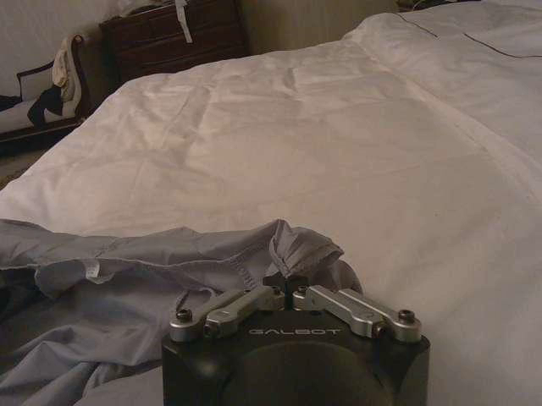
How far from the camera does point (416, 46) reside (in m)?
0.876

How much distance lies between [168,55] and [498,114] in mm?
2907

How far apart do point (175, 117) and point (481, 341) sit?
0.909 meters

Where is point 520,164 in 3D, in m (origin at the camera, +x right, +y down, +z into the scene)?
(0.332, -0.054, 0.432)

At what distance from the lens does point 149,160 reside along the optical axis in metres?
0.729

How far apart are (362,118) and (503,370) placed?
52.9 cm

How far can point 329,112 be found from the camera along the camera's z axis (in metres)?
0.760

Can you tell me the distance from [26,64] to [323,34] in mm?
3024

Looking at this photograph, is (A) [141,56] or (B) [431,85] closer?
(B) [431,85]

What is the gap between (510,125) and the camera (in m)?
0.481

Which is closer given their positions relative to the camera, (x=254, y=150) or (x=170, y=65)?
(x=254, y=150)

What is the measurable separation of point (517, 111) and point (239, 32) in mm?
2724

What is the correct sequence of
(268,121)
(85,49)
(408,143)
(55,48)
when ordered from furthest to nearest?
1. (55,48)
2. (85,49)
3. (268,121)
4. (408,143)

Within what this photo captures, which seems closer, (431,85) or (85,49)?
(431,85)

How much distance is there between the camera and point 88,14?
10.219 feet

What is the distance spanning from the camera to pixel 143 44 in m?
2.819

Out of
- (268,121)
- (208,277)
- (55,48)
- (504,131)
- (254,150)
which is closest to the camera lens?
(208,277)

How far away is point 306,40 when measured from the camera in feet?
10.866

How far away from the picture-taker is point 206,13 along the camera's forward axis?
8.861ft

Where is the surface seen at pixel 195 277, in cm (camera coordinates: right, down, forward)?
(-6.7, 6.7, 30.7)

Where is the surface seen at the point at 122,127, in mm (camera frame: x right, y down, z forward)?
(-450, -243, 1023)

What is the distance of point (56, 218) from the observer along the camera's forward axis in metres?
0.638

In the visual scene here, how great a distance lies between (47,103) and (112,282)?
322.9 cm
